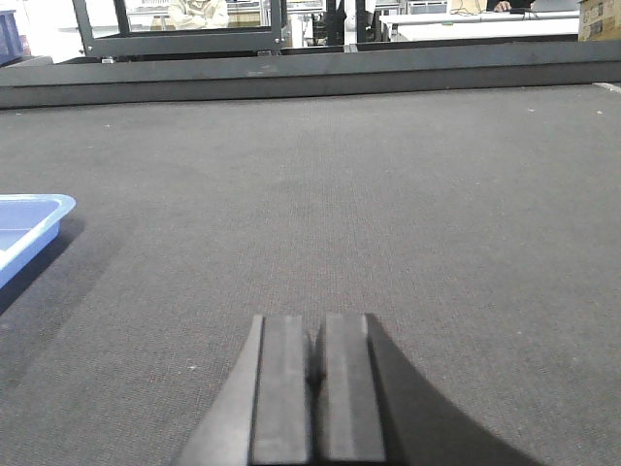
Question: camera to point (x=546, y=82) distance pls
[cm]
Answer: 94.9 centimetres

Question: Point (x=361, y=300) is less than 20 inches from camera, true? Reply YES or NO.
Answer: YES

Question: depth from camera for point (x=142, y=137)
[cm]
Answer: 78.9 centimetres

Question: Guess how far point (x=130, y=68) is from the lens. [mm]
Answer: 962 millimetres

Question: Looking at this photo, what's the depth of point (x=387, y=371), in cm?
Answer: 9.0 centimetres

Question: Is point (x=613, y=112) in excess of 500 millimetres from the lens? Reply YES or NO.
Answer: YES

